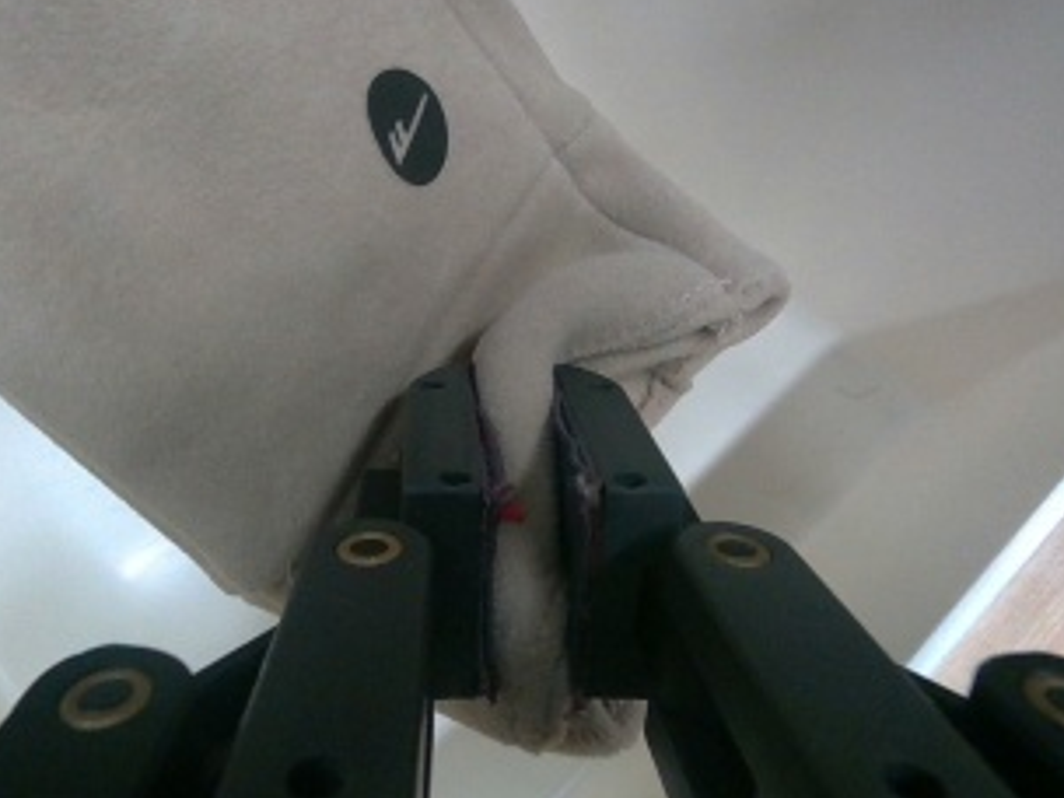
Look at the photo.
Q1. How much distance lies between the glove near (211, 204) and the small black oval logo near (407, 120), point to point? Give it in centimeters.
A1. 3

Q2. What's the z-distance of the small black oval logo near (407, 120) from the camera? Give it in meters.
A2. 0.12

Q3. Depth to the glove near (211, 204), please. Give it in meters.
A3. 0.10

